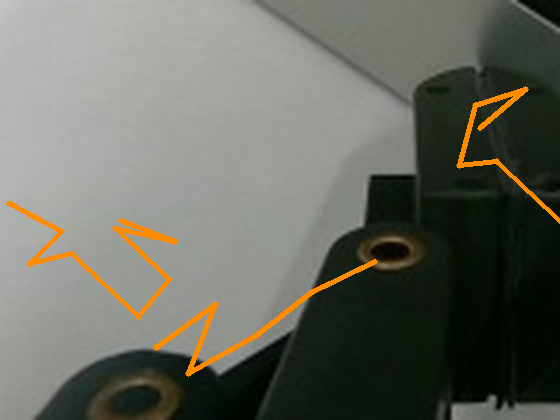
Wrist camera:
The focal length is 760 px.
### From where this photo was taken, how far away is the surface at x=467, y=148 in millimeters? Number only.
85

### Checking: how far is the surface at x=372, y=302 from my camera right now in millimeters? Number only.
69

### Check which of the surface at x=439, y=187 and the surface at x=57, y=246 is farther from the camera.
surface at x=57, y=246

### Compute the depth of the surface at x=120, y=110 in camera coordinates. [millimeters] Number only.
120

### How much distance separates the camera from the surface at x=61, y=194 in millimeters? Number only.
116

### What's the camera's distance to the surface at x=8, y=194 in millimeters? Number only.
117

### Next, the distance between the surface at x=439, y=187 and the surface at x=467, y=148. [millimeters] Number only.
9

